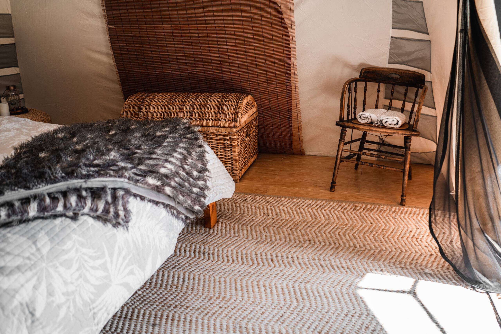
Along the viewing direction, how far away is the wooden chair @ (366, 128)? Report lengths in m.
2.800
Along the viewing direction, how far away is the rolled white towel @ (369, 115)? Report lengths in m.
2.826
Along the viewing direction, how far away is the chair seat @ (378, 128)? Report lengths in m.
2.787
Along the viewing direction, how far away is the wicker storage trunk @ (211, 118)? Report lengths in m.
3.024
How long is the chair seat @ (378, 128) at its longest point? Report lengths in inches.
18.1
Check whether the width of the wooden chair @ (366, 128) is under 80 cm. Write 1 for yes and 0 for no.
1
